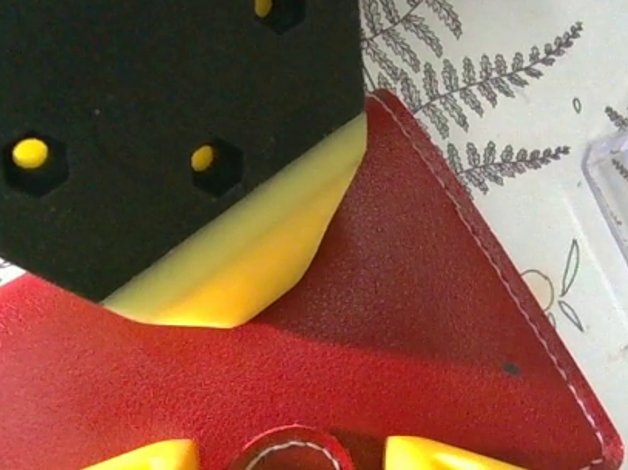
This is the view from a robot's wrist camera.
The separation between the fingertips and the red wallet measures 2.9 centimetres.
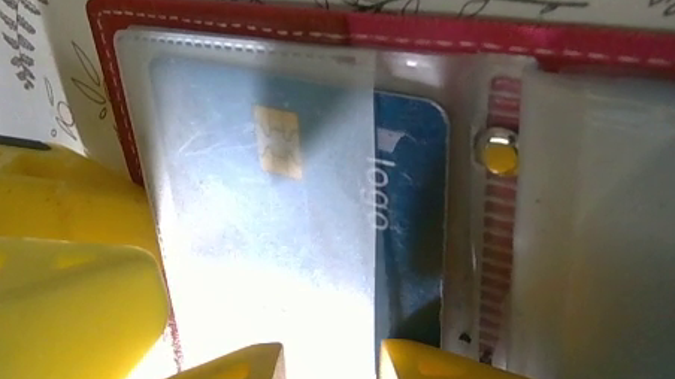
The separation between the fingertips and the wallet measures 4.6 centimetres.
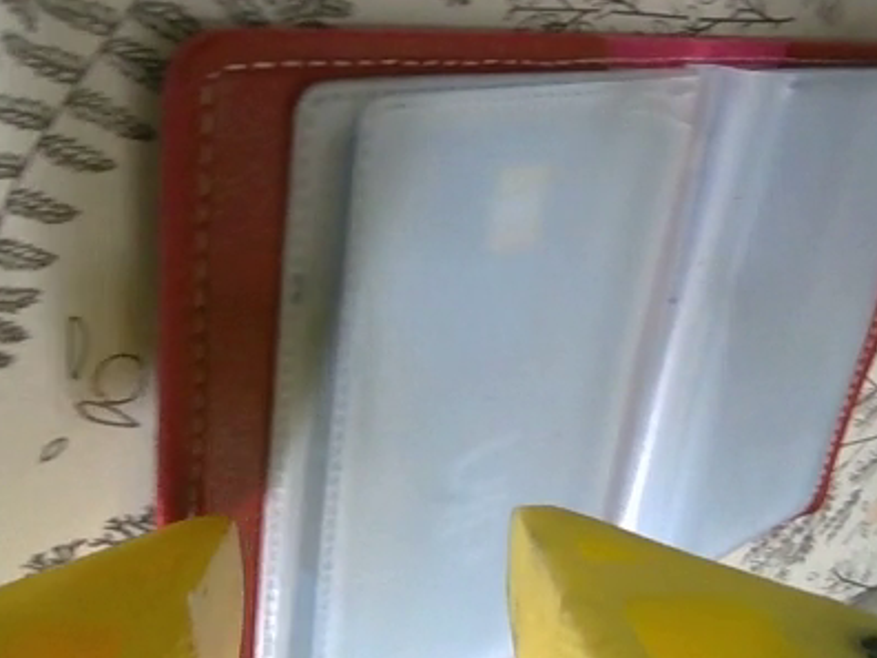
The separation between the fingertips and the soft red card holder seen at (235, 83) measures 5.2 centimetres.
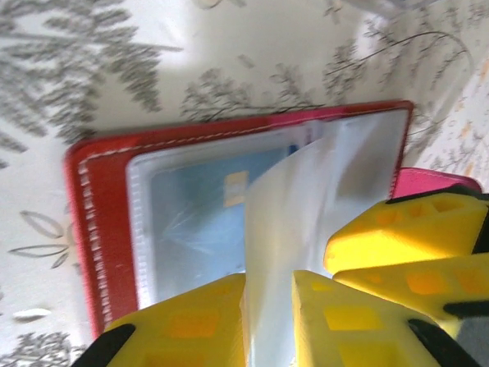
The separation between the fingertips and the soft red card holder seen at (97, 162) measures 5.8 centimetres.
